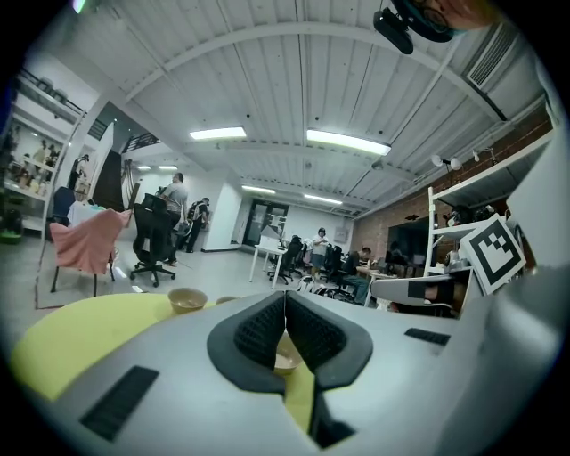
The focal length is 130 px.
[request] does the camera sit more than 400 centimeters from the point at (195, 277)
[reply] no
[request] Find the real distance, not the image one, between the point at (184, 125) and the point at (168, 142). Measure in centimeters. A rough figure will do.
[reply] Looks like 86 centimeters.
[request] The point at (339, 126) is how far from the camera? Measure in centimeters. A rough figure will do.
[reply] It's roughly 187 centimeters from the lens.
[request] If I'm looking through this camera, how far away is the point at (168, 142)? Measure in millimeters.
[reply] The camera is 2597 millimeters from the point at (168, 142).
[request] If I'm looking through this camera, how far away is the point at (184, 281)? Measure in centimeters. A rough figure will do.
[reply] It's roughly 173 centimeters from the lens.
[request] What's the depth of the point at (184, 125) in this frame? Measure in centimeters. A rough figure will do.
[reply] Somewhere near 225 centimeters.
